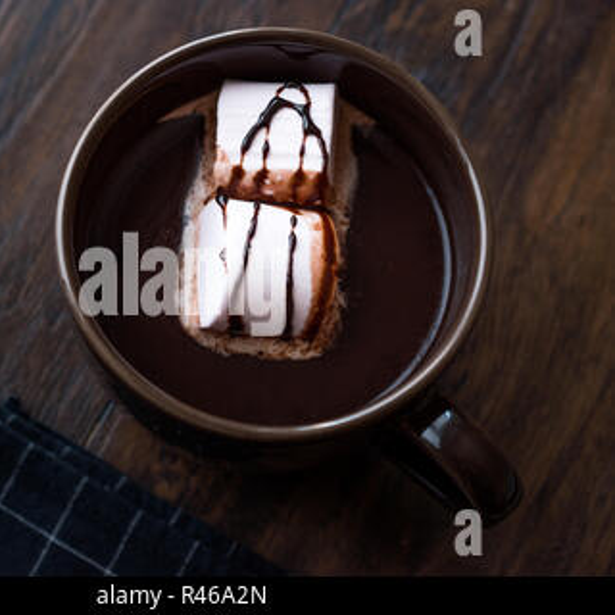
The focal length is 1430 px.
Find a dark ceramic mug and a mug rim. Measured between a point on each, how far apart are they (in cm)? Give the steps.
Dark ceramic mug: at (464, 214), depth ~ 32.1 cm
Mug rim: at (202, 416), depth ~ 30.1 cm
Difference in the image plane ~ 7.3 cm
Depth difference = 32.1 - 30.1 = 2.0 cm
Straight-line distance = sqrt(difference in the image plane**2 + depth difference**2) = sqrt(7.3**2 + 2.0**2) = 7.6 cm
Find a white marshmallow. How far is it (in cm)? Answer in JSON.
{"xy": [260, 270], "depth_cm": 31.6}
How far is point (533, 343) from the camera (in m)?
0.371
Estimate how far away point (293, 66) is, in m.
0.329
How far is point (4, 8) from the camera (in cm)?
38.9
